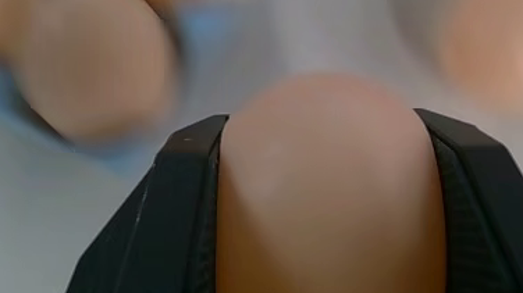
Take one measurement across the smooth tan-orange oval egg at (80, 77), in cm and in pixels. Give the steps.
Physical size ~ 4.3 cm
Edge pixels: (42, 116), (150, 8)
Size in the image = sqrt((150 - 42)**2 + (116 - 8)**2) = 153 px
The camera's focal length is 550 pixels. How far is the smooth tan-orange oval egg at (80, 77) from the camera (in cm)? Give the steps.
Depth = focal length * physical size / size in the image = 550 * 4.3 / 153 = 15.5 cm
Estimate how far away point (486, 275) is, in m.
0.062
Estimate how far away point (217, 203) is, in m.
0.076
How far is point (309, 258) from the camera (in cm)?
7.2
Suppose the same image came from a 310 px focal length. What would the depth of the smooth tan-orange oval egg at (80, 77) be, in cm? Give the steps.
Depth = focal length * physical size / size in the image = 310 * 4.3 / 153 = 8.7 cm
